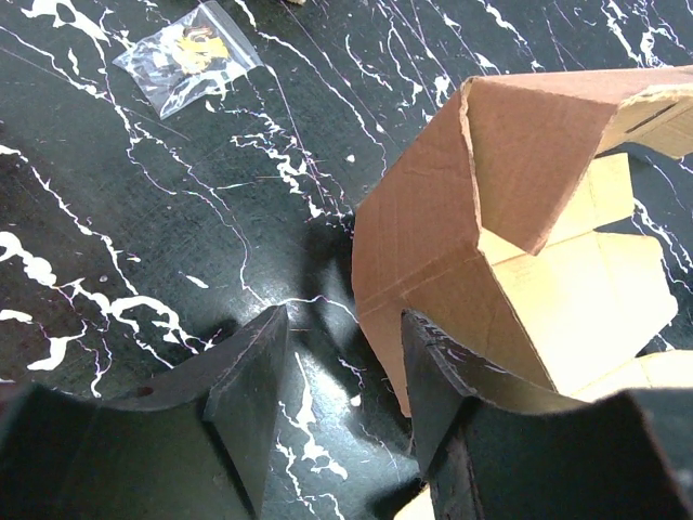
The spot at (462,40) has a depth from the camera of 271 mm.
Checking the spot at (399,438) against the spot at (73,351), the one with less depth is the spot at (73,351).
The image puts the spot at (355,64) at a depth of 239 mm.
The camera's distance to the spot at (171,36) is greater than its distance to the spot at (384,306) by 31 mm.
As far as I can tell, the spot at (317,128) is 224 mm from the camera.
